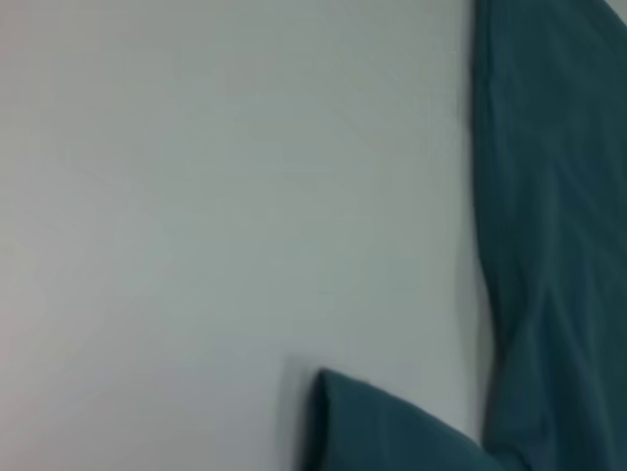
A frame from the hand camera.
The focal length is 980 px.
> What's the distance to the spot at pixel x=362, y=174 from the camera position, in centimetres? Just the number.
31.1
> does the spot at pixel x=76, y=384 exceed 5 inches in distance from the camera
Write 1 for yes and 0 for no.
1
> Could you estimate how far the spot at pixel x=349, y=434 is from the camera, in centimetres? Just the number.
24.2
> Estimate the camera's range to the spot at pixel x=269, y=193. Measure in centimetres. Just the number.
26.9
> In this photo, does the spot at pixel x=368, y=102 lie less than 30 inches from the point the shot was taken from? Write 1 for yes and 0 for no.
1
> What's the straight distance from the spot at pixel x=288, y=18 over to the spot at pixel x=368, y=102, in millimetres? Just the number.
40
